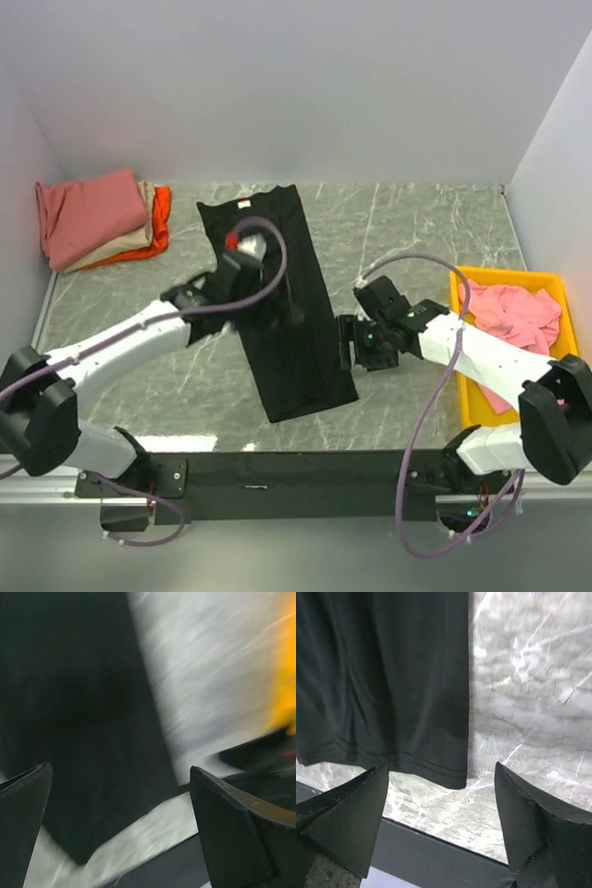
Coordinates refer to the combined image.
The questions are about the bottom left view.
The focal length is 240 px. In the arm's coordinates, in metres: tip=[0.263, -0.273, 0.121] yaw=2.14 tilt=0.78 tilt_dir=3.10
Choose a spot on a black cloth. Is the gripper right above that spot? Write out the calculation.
Black cloth: pixel (75, 703)
Going straight down, the gripper lands at: (68, 731)
Error right in the image: about 0.008 m
Error up in the image: about 0.028 m
Image right, in the arm's axes = (cos(yaw), sin(yaw)) = (cos(2.14), sin(2.14)) = (-0.539, 0.842)
Image up, in the arm's axes = (-sin(yaw), cos(yaw)) = (-0.842, -0.539)
Move = error right * image right + error up * image up = 0.008 * (-0.539, 0.842) + 0.028 * (-0.842, -0.539) = (-0.028, -0.008) m
Target = tip + move = (0.263, -0.273) + (-0.028, -0.008) = (0.235, -0.281) m
Distance to move = sqrt((-0.028)^2 + (-0.008)^2) = 0.029 m
Lined up (within 0.02 m)? 0.029 >= 0.02, so no
